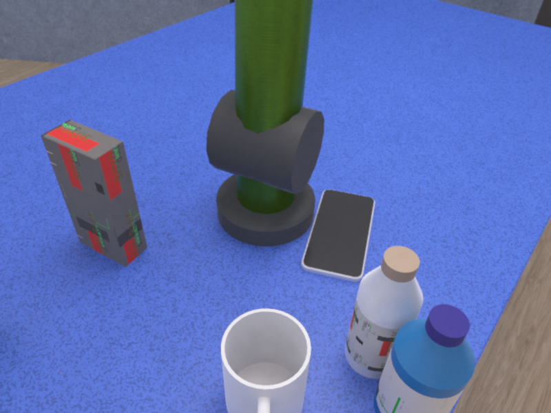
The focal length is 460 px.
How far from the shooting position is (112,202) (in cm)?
50.3

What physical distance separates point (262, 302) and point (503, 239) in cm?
34.1

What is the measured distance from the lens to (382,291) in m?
0.397

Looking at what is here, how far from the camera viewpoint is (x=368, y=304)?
1.332ft

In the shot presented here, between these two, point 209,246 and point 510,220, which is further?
point 510,220

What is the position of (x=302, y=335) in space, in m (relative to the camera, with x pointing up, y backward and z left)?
(-0.113, -0.405, -0.023)

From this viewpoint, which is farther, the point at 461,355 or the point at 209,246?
the point at 209,246

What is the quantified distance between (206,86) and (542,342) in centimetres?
144.5

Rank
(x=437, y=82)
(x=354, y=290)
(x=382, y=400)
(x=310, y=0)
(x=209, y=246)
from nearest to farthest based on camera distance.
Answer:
(x=382, y=400)
(x=310, y=0)
(x=354, y=290)
(x=209, y=246)
(x=437, y=82)

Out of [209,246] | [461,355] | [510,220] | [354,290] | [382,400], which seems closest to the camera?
[461,355]

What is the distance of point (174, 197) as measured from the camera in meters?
0.666

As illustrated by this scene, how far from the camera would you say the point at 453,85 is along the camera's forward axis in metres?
0.954

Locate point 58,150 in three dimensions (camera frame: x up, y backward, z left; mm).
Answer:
(59, -485, 229)

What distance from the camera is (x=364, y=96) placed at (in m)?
0.910

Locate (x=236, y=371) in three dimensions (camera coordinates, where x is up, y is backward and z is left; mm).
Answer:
(-164, -457, 39)

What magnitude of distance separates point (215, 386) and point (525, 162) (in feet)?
2.004

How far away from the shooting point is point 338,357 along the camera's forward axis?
48.4cm

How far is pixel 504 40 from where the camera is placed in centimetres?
114.1

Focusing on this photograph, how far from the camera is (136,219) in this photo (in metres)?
0.550

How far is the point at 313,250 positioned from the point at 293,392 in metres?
0.229

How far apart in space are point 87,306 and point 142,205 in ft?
0.575

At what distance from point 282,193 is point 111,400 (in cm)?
29.6

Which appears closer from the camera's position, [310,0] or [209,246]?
[310,0]
